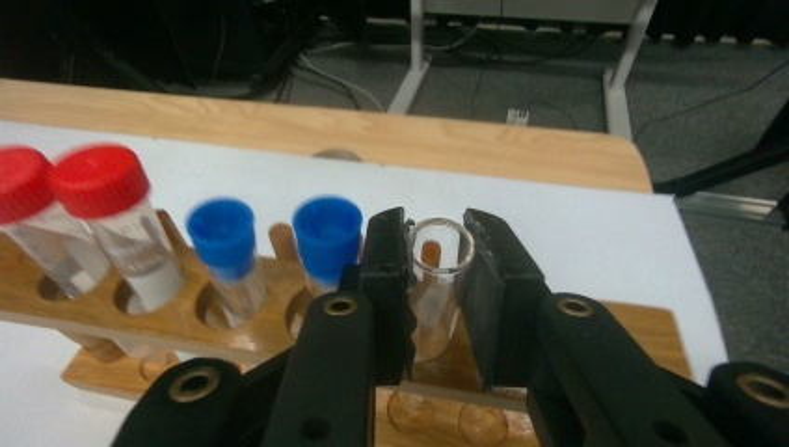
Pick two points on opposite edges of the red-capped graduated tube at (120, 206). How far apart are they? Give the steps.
Physical size ~ 5.0 cm
Edge pixels: (76, 149), (181, 286)
Size in the image = sqrt((181 - 76)**2 + (286 - 149)**2) = 173 px
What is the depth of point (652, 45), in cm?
171.8
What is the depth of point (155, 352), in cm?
17.9
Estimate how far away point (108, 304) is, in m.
0.13
